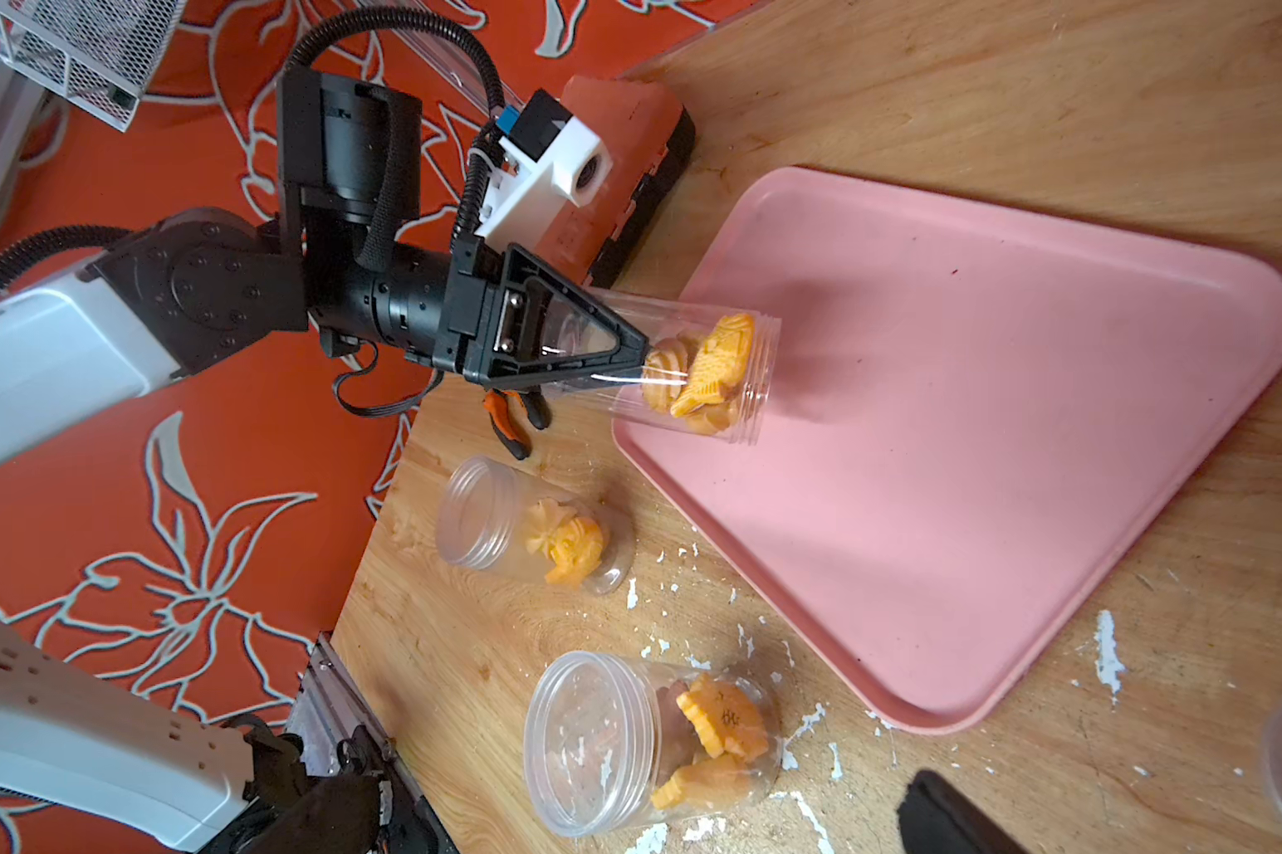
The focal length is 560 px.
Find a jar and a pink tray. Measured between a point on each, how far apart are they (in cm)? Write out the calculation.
Jar: at (514, 527), depth: about 33.1 cm
Pink tray: at (1024, 364), depth: about 26.2 cm
Offset across the image: about 26.5 cm
Depth offset = 33.1 - 26.2 = 6.9 cm
Distance = sqrt(offset across the image^2 + depth offset^2) = sqrt(26.5^2 + 6.9^2) = 27.4 cm
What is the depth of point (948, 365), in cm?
28.6
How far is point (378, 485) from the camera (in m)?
0.776
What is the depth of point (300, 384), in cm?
69.3
